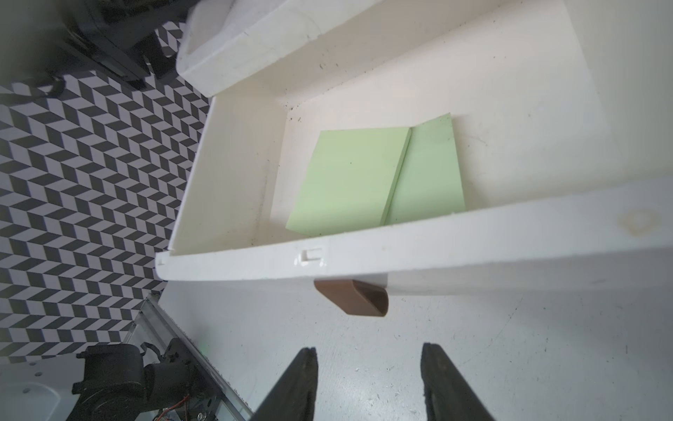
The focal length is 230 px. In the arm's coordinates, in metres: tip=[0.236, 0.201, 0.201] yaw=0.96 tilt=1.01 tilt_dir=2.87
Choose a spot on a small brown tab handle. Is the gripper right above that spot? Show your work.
Small brown tab handle: at (361, 295)
Spot straight below the gripper: (436, 348)
Error right in the image: about 0.003 m
Error up in the image: about 0.019 m
Image right, in the arm's axes = (cos(yaw), sin(yaw)) = (cos(0.96), sin(0.96)) = (0.574, 0.819)
Image up, in the arm's axes = (-sin(yaw), cos(yaw)) = (-0.819, 0.574)
Move = error right * image right + error up * image up = 0.003 * (0.574, 0.819) + 0.019 * (-0.819, 0.574) = (-0.014, 0.013) m
New position = tip + move = (0.236, 0.201) + (-0.014, 0.013) = (0.222, 0.214) m
Length of the move = sqrt((-0.014)^2 + 0.013^2) = 0.019 m
Lined up (within 0.02 m)? 0.019 < 0.02, so yes
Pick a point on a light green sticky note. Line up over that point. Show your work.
Light green sticky note: at (344, 196)
Spot straight below the gripper: (436, 348)
Error right in the image: about -0.013 m
Error up in the image: about 0.078 m
Image right, in the arm's axes = (cos(yaw), sin(yaw)) = (cos(0.96), sin(0.96)) = (0.574, 0.819)
Image up, in the arm's axes = (-sin(yaw), cos(yaw)) = (-0.819, 0.574)
Move = error right * image right + error up * image up = -0.013 * (0.574, 0.819) + 0.078 * (-0.819, 0.574) = (-0.071, 0.034) m
New position = tip + move = (0.236, 0.201) + (-0.071, 0.034) = (0.165, 0.235) m
Length of the move = sqrt((-0.071)^2 + 0.034^2) = 0.079 m
Lined up before moving (within 0.02 m)? 0.079 >= 0.02, so no
